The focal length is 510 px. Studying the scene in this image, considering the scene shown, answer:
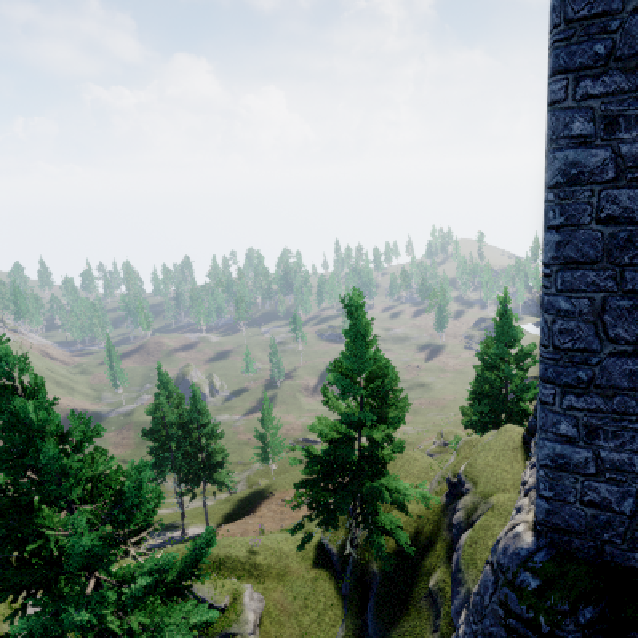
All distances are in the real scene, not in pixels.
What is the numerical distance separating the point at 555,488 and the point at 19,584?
989cm

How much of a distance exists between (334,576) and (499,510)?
9.41 meters

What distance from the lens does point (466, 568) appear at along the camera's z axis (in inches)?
510

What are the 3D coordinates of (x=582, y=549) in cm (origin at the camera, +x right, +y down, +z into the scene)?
(491, 429, 885)

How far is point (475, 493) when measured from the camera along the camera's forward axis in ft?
53.3

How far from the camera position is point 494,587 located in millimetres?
9459

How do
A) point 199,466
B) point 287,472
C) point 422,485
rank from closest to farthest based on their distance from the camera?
point 422,485
point 199,466
point 287,472

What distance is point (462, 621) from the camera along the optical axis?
34.7 ft

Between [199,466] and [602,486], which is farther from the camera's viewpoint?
[199,466]

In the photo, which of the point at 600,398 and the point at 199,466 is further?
the point at 199,466

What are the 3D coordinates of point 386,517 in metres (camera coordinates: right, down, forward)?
(2.24, 6.44, 16.05)

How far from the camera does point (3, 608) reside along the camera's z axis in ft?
66.0

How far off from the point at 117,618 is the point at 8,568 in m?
2.17

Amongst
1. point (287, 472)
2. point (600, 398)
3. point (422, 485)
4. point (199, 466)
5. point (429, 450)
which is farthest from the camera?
point (287, 472)

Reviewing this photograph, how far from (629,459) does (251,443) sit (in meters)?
72.5

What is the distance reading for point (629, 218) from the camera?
740 cm

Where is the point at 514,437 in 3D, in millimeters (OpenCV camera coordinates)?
(7753, 4715, 19267)

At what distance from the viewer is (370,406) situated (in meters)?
16.5

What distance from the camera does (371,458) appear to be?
16599 millimetres

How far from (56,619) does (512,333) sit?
27457 millimetres

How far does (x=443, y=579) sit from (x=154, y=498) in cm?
900

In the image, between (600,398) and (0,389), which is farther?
(0,389)

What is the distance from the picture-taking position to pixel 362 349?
15.6m
